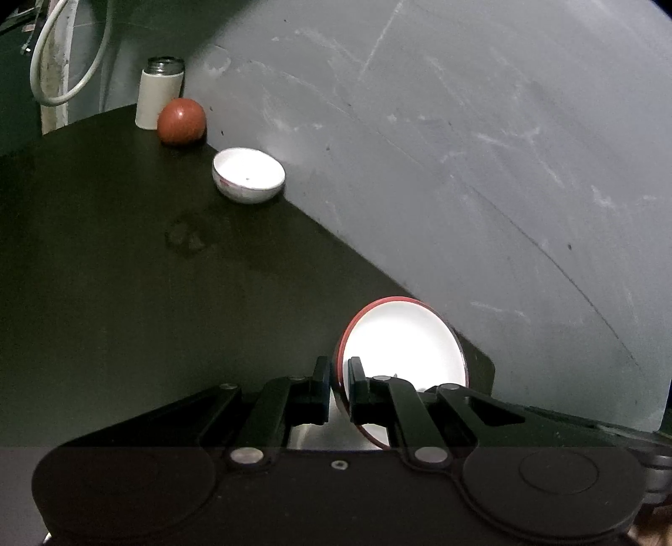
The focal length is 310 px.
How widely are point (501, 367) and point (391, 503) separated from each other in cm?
38.9

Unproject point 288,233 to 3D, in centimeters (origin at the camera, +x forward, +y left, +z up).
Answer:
(35.2, 5.9, 6.0)

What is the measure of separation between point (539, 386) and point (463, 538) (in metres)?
0.418

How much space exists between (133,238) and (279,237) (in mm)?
159

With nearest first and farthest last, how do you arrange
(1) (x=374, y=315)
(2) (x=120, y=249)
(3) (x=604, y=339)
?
(1) (x=374, y=315) → (2) (x=120, y=249) → (3) (x=604, y=339)

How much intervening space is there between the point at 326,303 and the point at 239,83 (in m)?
0.301

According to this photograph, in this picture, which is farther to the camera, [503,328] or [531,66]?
[503,328]

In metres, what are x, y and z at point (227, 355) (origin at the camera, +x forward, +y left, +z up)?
(0.233, 0.089, -0.055)

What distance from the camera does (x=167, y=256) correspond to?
26.3 centimetres

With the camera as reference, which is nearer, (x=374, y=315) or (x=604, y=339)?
(x=374, y=315)

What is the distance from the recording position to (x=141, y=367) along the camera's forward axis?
7.63 inches

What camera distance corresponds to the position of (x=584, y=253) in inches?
9.71

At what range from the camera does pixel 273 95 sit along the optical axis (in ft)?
1.050

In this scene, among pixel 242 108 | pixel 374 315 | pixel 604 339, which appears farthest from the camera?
pixel 242 108

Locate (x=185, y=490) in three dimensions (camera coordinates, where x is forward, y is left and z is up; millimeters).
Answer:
(43, 28, -37)

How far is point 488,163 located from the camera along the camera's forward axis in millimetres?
257

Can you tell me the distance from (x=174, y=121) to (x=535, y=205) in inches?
17.11

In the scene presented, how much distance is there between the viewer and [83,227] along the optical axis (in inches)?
9.16

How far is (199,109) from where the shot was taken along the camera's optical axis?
0.349 meters

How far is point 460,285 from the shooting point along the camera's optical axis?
1.117 ft

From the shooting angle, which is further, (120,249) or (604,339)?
(604,339)

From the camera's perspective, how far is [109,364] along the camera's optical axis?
0.182 m

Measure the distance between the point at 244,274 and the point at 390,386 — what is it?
0.221 metres
